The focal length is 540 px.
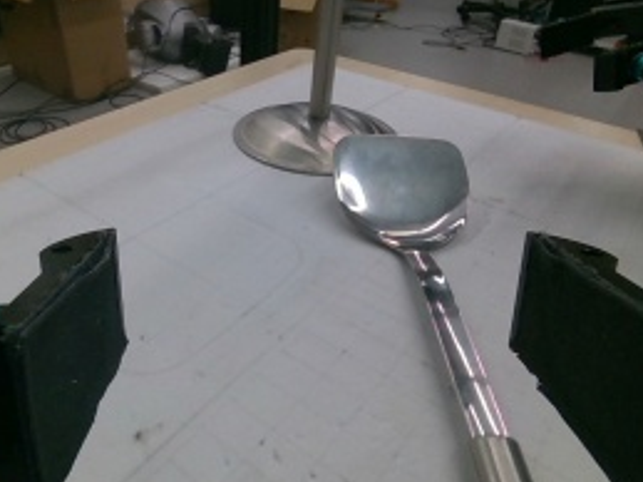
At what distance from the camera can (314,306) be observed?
0.304 meters

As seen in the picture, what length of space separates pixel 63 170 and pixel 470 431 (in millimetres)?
340

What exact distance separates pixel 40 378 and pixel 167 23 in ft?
8.535

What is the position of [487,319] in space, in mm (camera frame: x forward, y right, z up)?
(314, 92, -44)

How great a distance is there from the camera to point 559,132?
0.559 metres

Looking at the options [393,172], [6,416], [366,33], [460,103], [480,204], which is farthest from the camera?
[366,33]

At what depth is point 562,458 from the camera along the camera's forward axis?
243mm

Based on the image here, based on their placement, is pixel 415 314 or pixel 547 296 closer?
pixel 547 296

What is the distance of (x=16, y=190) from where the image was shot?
1.220 ft

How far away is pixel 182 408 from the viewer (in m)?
0.238

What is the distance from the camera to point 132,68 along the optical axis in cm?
236.5

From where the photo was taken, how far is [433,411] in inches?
10.06

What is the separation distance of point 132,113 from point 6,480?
1.605ft

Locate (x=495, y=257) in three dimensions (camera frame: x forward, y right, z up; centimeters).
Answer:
(36.6, 11.2, -1.0)

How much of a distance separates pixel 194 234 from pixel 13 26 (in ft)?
7.293

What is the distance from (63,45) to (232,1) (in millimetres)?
1219

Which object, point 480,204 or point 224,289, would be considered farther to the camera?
point 480,204

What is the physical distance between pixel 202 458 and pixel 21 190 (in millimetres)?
261

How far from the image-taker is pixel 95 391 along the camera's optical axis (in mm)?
83

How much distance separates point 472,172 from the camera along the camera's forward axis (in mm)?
463

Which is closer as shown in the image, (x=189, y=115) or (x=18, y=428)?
(x=18, y=428)

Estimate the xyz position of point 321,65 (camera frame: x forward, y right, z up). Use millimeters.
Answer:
(448, -1, 145)

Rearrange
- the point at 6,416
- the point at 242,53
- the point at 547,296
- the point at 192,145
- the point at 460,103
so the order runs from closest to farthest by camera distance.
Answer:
the point at 6,416, the point at 547,296, the point at 192,145, the point at 460,103, the point at 242,53
